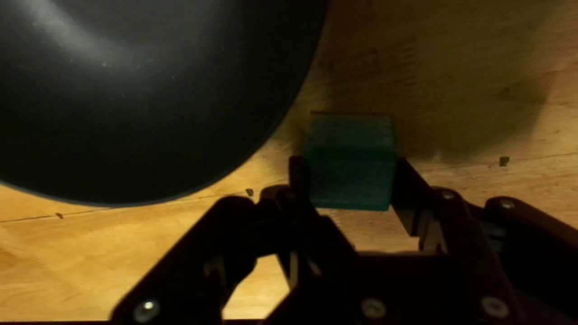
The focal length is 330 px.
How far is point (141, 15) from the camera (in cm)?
14.3
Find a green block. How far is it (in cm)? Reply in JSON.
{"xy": [350, 150], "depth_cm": 14.1}
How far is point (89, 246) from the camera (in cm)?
26.0
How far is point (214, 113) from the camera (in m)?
0.134
